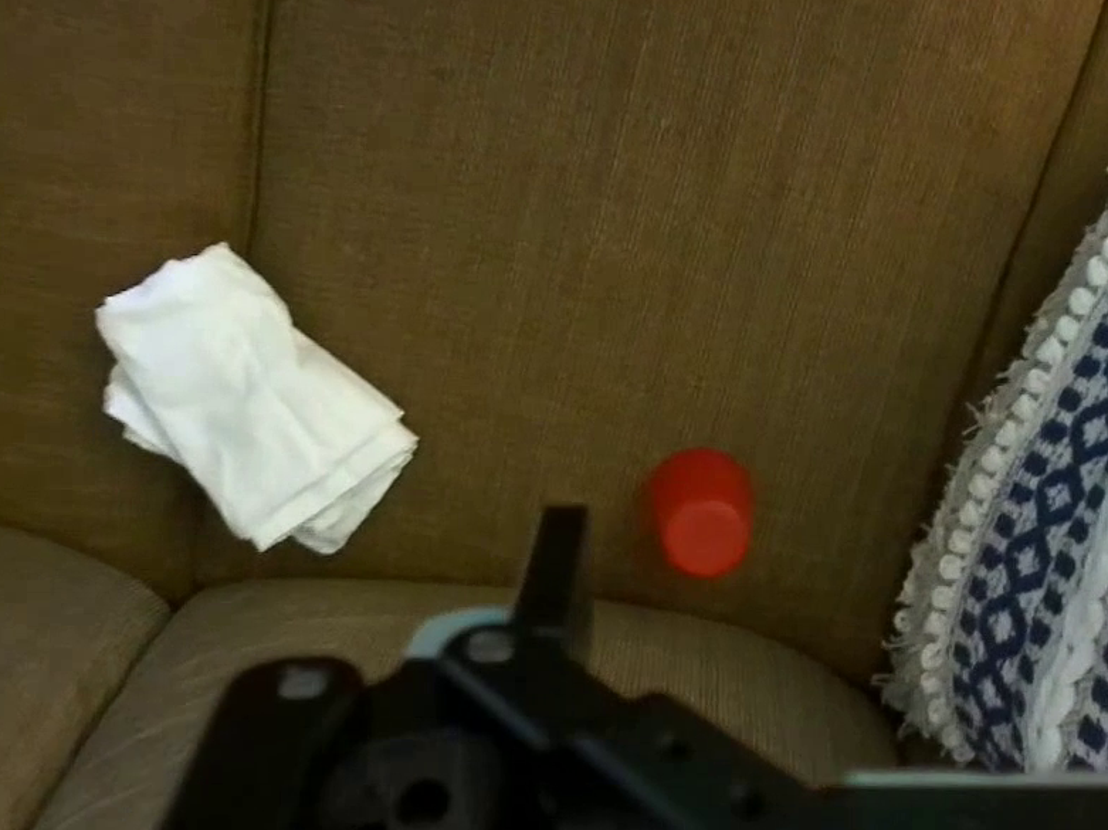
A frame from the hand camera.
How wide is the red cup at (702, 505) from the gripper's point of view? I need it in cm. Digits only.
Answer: 6.6
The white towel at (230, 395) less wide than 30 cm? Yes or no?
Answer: Yes.
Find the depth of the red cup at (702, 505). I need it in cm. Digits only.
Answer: 66.6
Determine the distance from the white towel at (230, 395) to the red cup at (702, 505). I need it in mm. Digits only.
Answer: 316
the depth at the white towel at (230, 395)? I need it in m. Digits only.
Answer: 0.679
